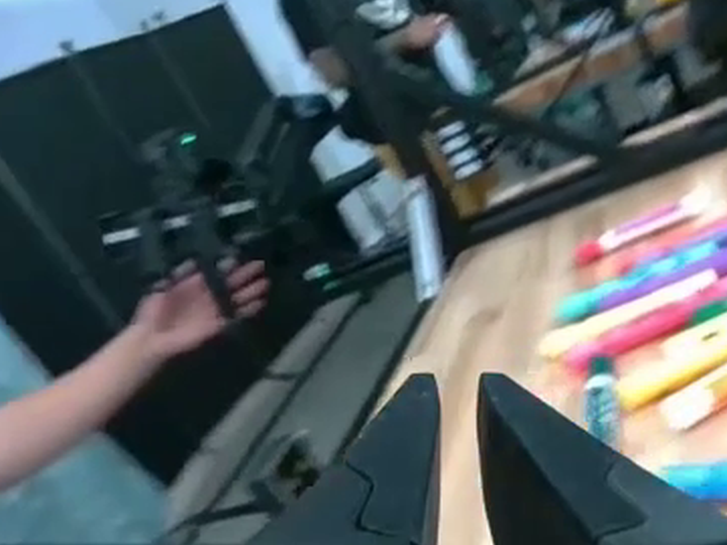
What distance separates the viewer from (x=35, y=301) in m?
2.27

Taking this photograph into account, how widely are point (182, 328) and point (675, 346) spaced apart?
497 mm

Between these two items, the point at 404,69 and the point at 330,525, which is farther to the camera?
the point at 404,69

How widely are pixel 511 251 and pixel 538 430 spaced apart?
25.60 inches

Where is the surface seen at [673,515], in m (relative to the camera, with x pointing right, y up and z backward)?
(0.030, -0.024, -0.061)

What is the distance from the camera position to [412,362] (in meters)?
0.60

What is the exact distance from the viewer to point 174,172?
74.8 centimetres

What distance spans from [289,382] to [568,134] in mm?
2491

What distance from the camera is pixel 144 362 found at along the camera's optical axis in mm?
699

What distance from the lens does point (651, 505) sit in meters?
0.06

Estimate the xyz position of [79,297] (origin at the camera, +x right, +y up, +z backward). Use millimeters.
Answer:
(-1008, -92, -2411)

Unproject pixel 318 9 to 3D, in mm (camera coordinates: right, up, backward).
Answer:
(-48, 289, -738)

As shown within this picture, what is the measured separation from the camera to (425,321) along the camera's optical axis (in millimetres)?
671

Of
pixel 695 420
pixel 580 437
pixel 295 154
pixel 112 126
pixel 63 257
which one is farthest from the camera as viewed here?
pixel 112 126

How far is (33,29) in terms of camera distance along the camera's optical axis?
122.72 inches

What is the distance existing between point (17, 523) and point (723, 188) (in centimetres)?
201.6

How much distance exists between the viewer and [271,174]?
2.946 feet

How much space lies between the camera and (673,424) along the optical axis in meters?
0.34

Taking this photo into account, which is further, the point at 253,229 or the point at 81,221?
the point at 81,221

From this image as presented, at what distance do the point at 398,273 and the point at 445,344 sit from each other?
10.99 inches

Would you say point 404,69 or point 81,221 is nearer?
point 404,69

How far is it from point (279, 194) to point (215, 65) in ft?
8.70

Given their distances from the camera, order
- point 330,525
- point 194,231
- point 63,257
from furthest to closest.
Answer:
point 63,257, point 194,231, point 330,525
